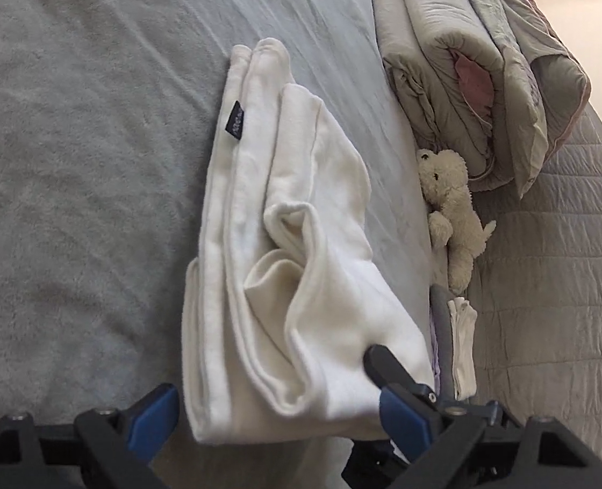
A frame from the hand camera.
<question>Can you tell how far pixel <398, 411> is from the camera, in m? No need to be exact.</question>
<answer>0.11 metres.</answer>
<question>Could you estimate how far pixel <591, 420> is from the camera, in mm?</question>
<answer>718 millimetres.</answer>
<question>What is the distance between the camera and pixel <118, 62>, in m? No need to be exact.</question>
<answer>0.16 metres.</answer>
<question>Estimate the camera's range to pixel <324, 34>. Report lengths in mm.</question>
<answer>444 millimetres.</answer>
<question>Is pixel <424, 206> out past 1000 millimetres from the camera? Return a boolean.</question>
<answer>False</answer>
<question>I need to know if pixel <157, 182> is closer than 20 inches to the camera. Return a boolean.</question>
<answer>True</answer>
